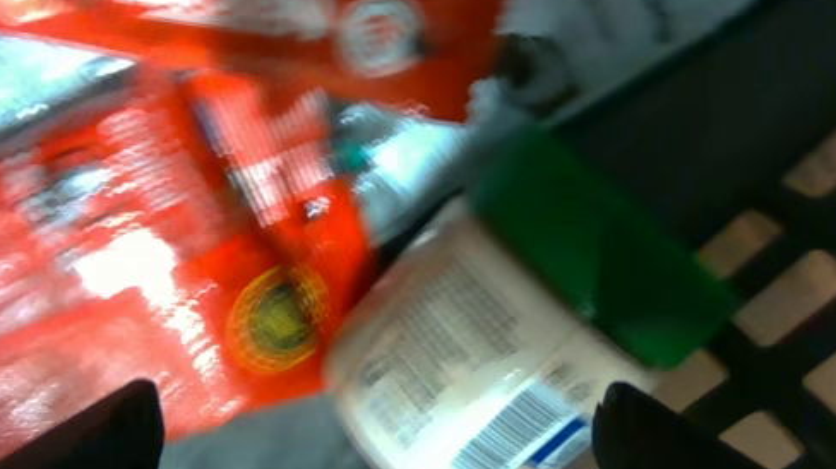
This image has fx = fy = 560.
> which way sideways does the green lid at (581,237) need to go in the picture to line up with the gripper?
Left.
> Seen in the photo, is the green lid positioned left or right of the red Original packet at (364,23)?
Right.
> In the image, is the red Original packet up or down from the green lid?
Up.
